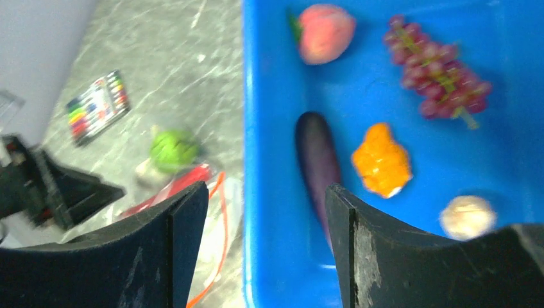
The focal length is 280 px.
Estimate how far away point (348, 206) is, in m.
0.102
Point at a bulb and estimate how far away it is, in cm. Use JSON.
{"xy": [469, 216], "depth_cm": 27.9}
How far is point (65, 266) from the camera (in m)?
0.049
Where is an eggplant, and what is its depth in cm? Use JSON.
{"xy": [318, 160], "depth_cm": 33.6}
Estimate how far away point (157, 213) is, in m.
0.095
